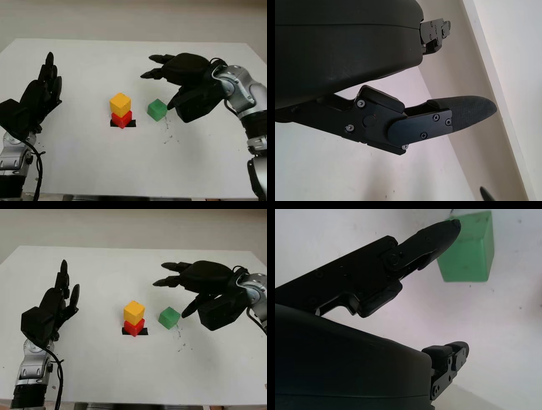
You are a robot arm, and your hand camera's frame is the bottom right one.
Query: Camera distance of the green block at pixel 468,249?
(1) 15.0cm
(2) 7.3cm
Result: (1) 15.0cm
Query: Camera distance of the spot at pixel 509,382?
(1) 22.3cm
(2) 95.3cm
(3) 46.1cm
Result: (3) 46.1cm
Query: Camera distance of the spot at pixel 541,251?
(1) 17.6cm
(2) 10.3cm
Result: (1) 17.6cm
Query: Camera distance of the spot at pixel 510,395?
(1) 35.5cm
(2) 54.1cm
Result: (2) 54.1cm
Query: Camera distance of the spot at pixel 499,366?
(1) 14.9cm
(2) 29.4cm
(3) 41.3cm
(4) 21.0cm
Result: (3) 41.3cm
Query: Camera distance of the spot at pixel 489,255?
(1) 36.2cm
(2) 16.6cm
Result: (2) 16.6cm
